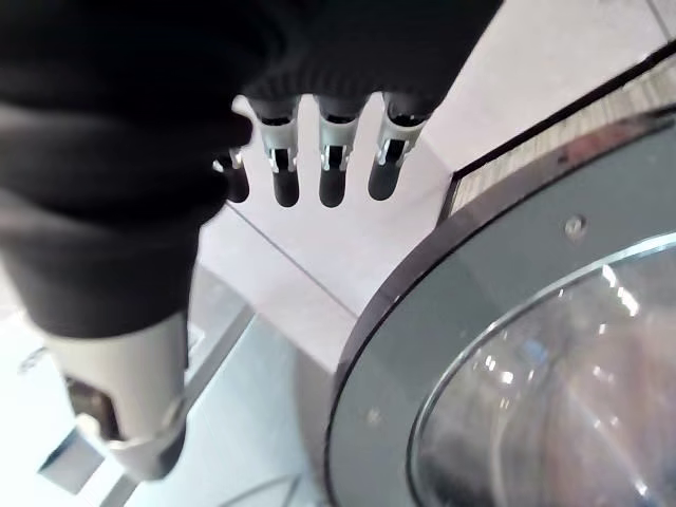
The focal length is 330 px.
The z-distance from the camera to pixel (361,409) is 13.8cm.
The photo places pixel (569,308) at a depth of 12.5cm.
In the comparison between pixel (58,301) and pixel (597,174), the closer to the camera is pixel (58,301).
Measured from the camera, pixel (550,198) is 9.5cm away.
